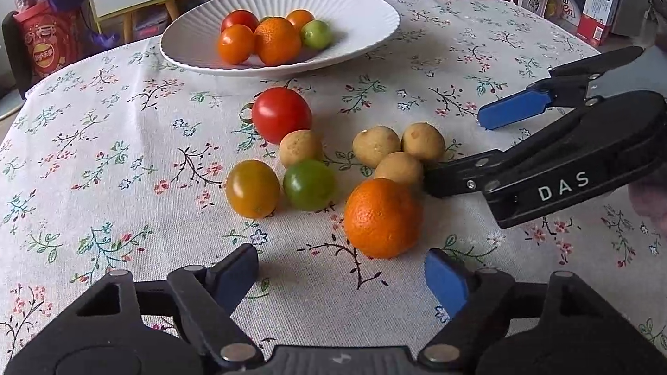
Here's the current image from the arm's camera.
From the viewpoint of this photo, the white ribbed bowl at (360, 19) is 11.7 inches away.
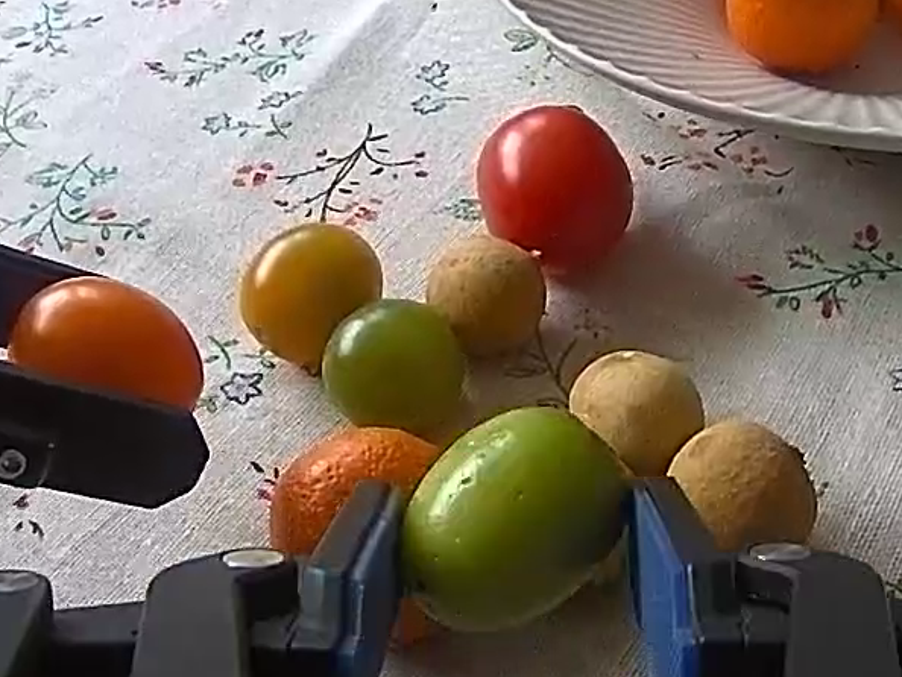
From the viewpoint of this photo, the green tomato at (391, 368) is 8.2 inches away.
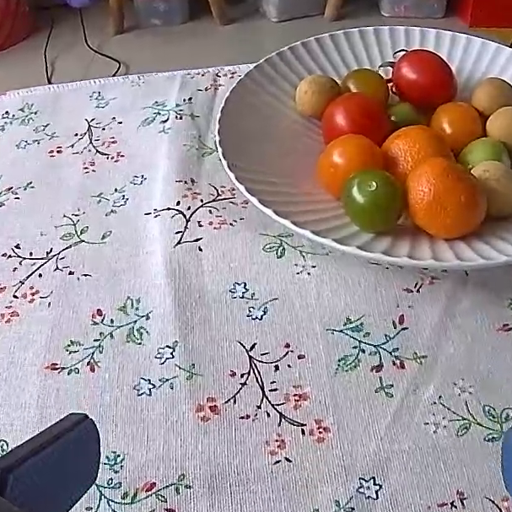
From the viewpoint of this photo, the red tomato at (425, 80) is 12.8 inches away.
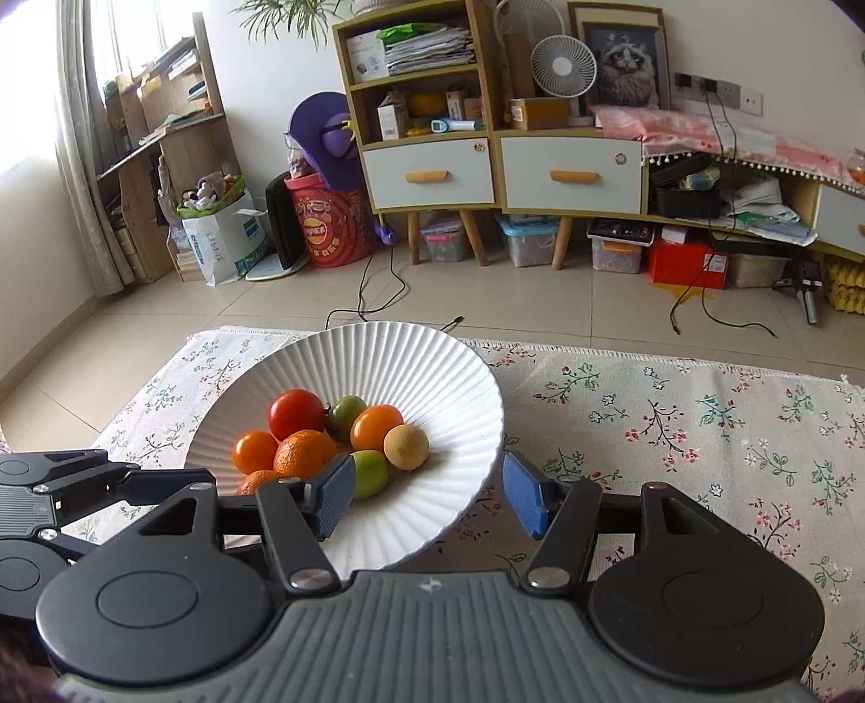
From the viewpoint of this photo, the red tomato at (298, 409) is 9.6 inches away.
